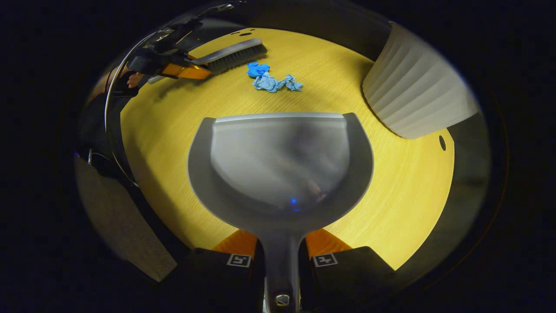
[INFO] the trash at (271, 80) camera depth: 8.2 in
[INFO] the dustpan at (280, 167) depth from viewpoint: 6.4 in
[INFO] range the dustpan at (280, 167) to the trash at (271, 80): 6.9 in
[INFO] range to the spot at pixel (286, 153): 6.5 in
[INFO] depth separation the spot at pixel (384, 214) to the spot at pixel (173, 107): 2.8 in
